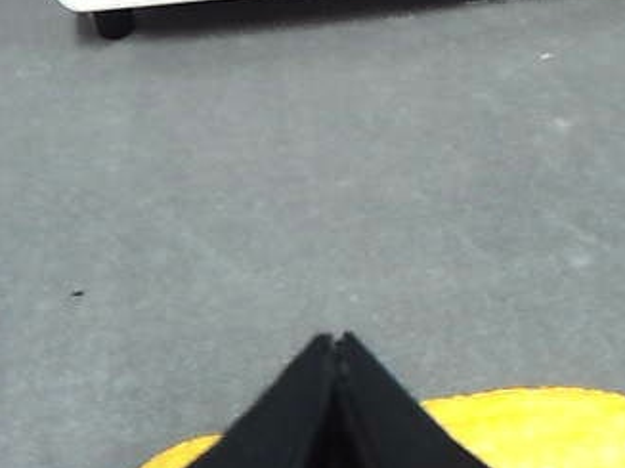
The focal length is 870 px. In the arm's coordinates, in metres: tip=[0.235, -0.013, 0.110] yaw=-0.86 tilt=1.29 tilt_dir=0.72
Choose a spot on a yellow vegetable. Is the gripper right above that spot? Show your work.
Yellow vegetable: pixel (568, 451)
Spot straight below the gripper: below the image
Offset right in the image ≈ 0.050 m
Offset up in the image ≈ 0.040 m
Image right, in the arm's axes = (cos(yaw), sin(yaw)) = (cos(-0.86), sin(-0.86)) = (0.652, -0.758)
Image up, in the arm's axes = (-sin(yaw), cos(yaw)) = (0.758, 0.652)
Move = offset right × image right + offset up × image up = 0.050 × (0.652, -0.758) + 0.040 × (0.758, 0.652) = (0.063, -0.012) m
Target = tip + move = (0.235, -0.013) + (0.063, -0.012) = (0.298, -0.025) m
Length of the move = √(0.063² + (-0.012)²) = 0.064 m
Lined up (within 0.02 m)? 0.064 ≥ 0.02, so no
